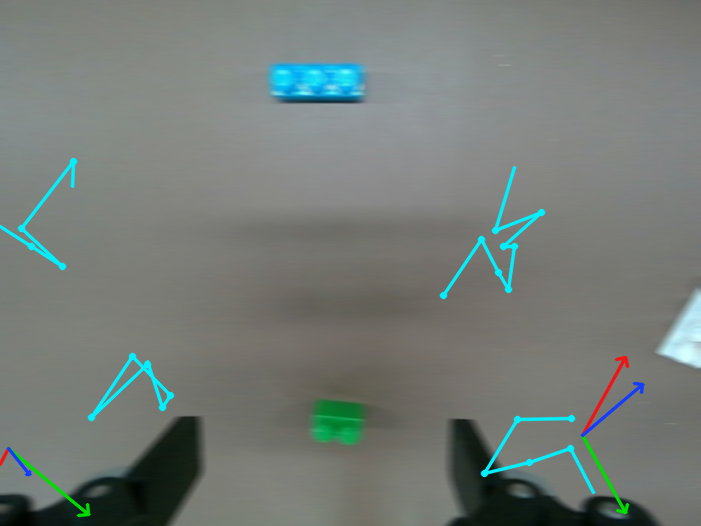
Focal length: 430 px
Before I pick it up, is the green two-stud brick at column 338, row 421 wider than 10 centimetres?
no
